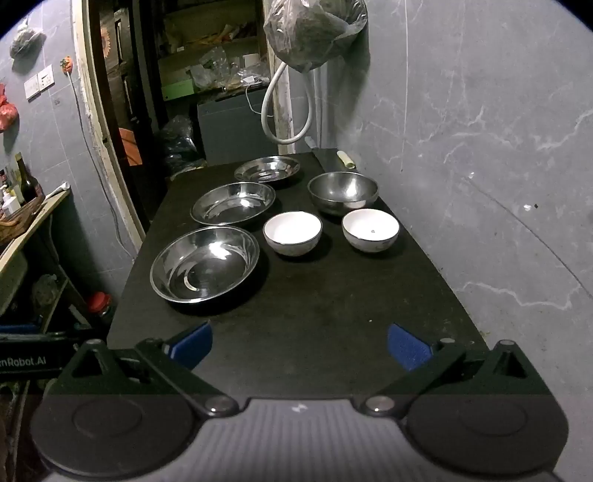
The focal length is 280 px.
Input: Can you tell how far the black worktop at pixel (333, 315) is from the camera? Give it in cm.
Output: 33 cm
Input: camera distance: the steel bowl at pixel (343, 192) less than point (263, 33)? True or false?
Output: true
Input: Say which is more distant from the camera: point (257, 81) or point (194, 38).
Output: point (194, 38)
